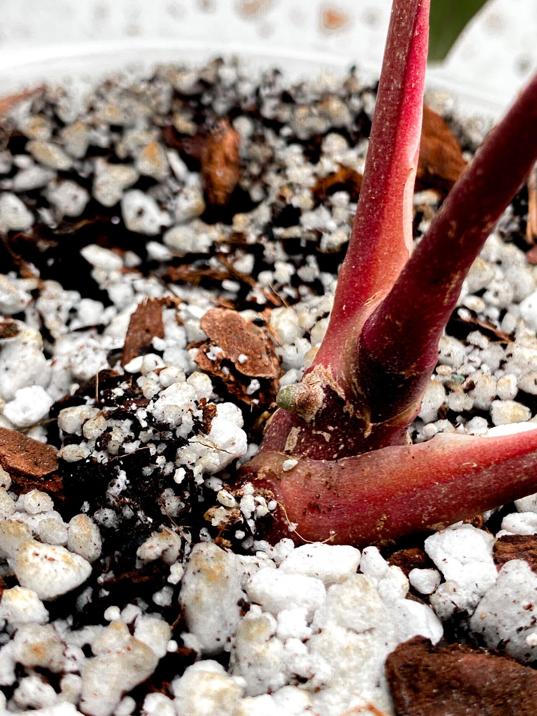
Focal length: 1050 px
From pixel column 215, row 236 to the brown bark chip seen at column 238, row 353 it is 3 cm.
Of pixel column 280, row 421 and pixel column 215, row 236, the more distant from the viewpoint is pixel column 215, row 236.
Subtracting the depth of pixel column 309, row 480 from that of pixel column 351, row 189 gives 4 cm.
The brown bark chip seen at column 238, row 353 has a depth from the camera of 14 cm.
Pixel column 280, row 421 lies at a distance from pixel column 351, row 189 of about 5 cm.
